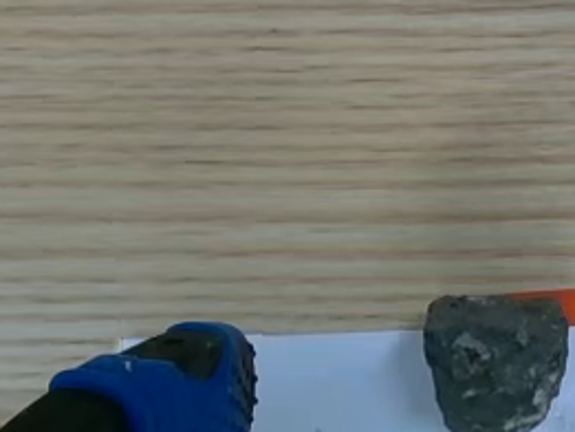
Input: Could you check if point (562, 272) is closer to the camera than 30 cm? (Y/N)
Output: Y.
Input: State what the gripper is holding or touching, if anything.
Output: Nothing that can be seen
Input: please estimate depth for point (366, 208)
No need to be exact.
Output: Roughly 14 cm from the viewpoint.
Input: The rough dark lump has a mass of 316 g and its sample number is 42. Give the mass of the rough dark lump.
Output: 316 g
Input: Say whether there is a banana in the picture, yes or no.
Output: No, there is no banana in view.
Input: Camera distance of the table near (362, 137)? No need to be exact.
Output: I'd estimate 14 cm.
Input: Taking depth into account, what's the distance between the table near (362, 137) and point (366, 208)? No need to be exact.
Output: approx 1 cm
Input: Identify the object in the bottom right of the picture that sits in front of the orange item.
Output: It is a rough, dark grey lump that looks like a rock.
